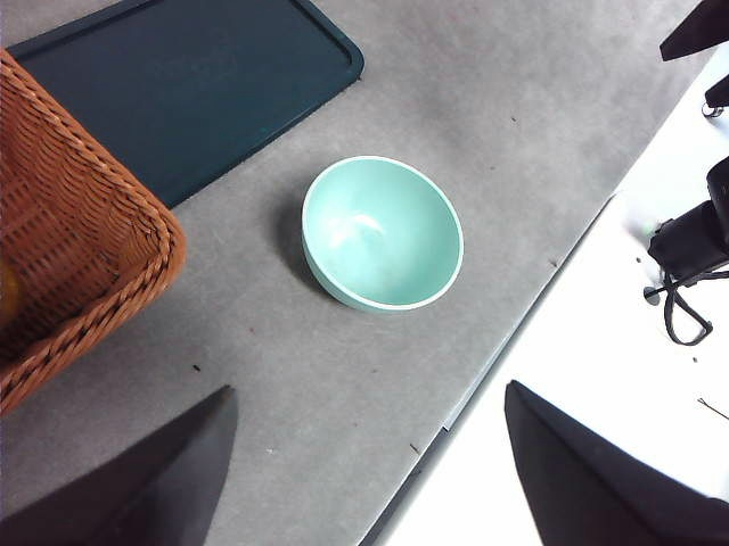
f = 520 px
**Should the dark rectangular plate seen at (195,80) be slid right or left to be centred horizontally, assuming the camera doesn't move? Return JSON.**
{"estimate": "right"}

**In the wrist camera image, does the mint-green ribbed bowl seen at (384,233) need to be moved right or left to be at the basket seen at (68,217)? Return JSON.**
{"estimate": "left"}

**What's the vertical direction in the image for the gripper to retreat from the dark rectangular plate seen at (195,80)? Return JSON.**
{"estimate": "down"}

